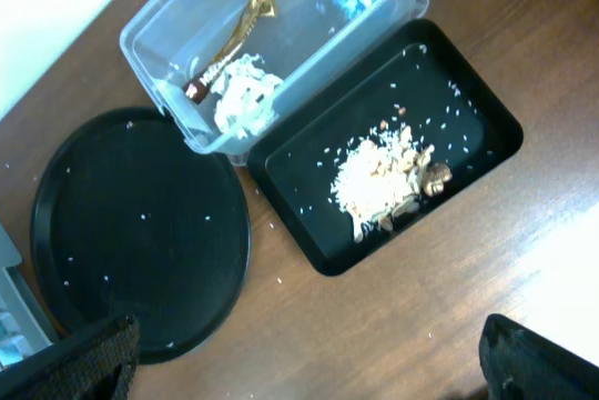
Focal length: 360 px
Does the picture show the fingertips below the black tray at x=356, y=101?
Yes.

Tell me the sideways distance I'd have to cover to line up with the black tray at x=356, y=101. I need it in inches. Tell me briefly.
Close to 2 in right.

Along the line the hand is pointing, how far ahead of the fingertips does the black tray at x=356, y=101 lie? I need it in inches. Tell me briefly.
I'd say 15 in.

